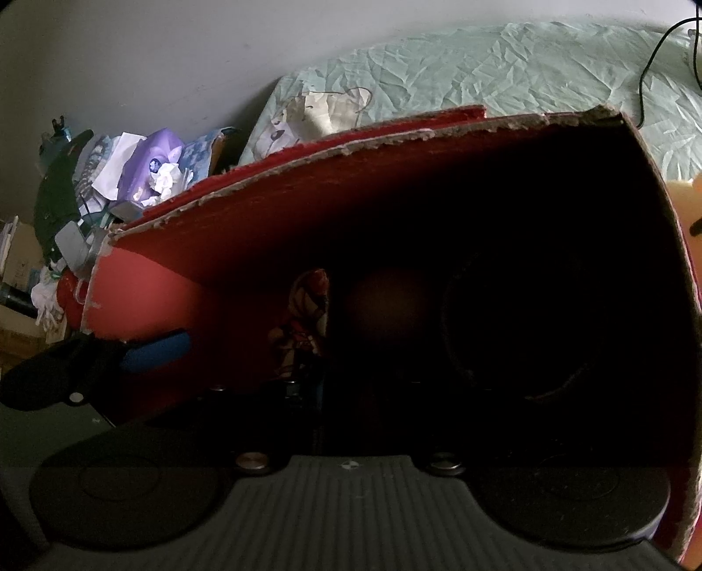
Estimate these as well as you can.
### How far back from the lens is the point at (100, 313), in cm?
Approx. 18.0 cm.

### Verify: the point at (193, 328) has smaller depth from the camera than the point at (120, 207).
Yes.

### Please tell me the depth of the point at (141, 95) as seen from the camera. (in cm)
Approx. 49.3 cm.

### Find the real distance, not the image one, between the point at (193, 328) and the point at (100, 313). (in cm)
Approx. 9.3 cm.

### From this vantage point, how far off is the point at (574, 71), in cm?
Approx. 22.8 cm.

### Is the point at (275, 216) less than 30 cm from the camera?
Yes.

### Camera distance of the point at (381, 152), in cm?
Approx. 11.2 cm.

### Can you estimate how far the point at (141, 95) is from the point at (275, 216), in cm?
Approx. 62.9 cm.

